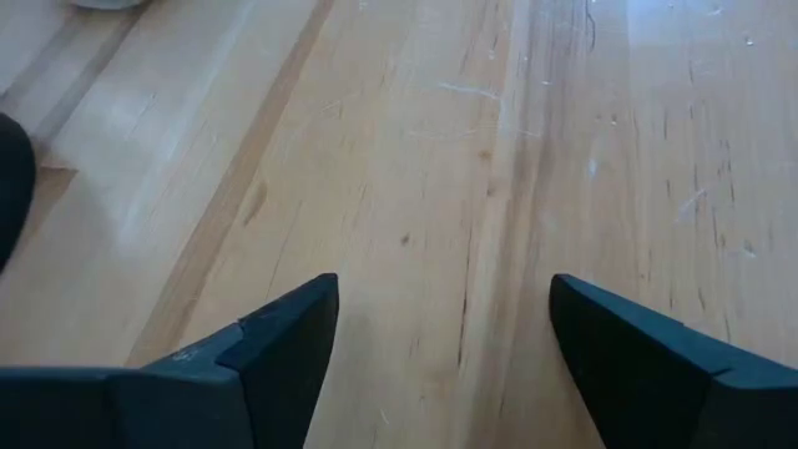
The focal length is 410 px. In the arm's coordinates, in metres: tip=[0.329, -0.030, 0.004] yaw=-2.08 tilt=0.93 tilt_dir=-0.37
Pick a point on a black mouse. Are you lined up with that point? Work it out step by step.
Black mouse: at (18, 160)
Going straight down, the gripper lands at: (441, 304)
Offset right in the picture ≈ -0.174 m
Offset up in the picture ≈ 0.074 m
Picture right, in the arm's axes = (cos(yaw), sin(yaw)) = (cos(-2.08), sin(-2.08)) = (-0.487, -0.873)
Picture up, in the arm's axes = (-sin(yaw), cos(yaw)) = (0.873, -0.487)
Move = offset right × picture right + offset up × picture up = -0.174 × (-0.487, -0.873) + 0.074 × (0.873, -0.487) = (0.149, 0.116) m
Goal = tip + move = (0.329, -0.030) + (0.149, 0.116) = (0.478, 0.086) m
Length of the move = √(0.149² + 0.116²) = 0.189 m
Lined up (within 0.02 m)? 0.189 ≥ 0.02, so no
